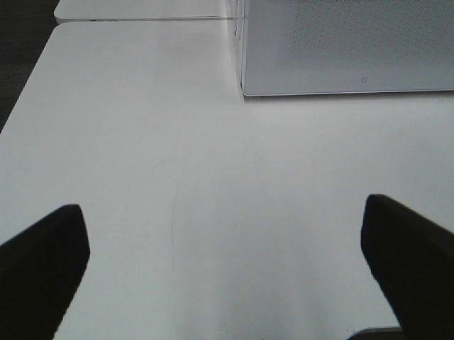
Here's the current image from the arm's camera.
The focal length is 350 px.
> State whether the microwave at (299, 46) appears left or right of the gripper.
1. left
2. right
2
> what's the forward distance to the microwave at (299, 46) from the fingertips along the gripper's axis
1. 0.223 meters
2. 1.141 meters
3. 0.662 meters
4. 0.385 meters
4
